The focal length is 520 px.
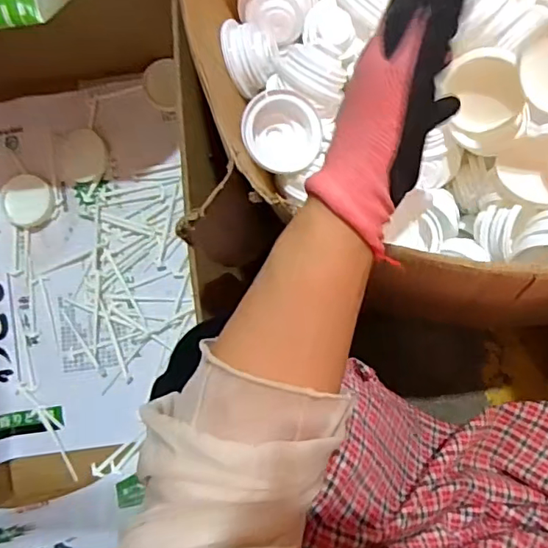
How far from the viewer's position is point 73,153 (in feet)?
2.88

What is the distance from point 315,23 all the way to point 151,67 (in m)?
0.39

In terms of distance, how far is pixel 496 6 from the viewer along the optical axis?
1.509 ft

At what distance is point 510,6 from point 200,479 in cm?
47.7

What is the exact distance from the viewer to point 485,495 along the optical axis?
0.42 m

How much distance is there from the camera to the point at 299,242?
0.902ft

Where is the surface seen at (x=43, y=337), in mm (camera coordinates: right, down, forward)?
(-362, 101, 874)

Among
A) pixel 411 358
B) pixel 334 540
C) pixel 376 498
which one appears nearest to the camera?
pixel 334 540

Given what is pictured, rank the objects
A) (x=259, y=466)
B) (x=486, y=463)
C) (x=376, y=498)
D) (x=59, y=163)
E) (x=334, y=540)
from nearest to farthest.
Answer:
1. (x=259, y=466)
2. (x=334, y=540)
3. (x=376, y=498)
4. (x=486, y=463)
5. (x=59, y=163)

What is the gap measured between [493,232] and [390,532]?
0.30 m

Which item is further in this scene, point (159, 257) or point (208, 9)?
point (159, 257)

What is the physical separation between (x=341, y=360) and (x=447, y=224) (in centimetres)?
30.0

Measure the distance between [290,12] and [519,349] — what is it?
0.55m

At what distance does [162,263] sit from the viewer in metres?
0.84

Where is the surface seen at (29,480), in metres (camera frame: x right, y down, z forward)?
(-0.377, 0.324, 0.858)

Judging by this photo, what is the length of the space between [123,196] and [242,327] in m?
0.63

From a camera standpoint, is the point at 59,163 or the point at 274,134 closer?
the point at 274,134

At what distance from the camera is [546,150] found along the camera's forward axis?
47.3 cm

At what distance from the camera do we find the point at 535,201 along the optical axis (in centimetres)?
46.9

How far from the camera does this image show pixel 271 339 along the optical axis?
28.4cm

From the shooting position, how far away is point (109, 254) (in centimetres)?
85.4

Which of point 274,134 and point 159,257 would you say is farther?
point 159,257

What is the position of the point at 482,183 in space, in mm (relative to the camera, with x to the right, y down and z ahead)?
(232, -100, 551)
